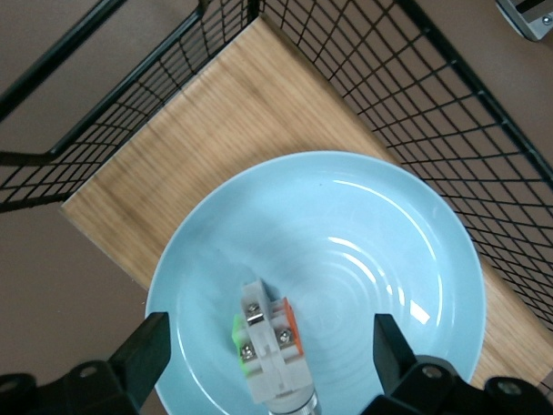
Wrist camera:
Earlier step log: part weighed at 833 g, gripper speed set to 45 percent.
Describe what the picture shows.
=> A small white electrical-looking part with green and orange pieces is on a light blue plate, which sits on a wooden board in a black wire basket, with black gripper fingers at the bottom edge.
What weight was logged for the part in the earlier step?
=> The part was logged at 833 g.
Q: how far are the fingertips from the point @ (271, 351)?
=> 0.5 inches
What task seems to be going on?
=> Picking up or placing a small part
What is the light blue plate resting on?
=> The plate is resting on a light wooden board.
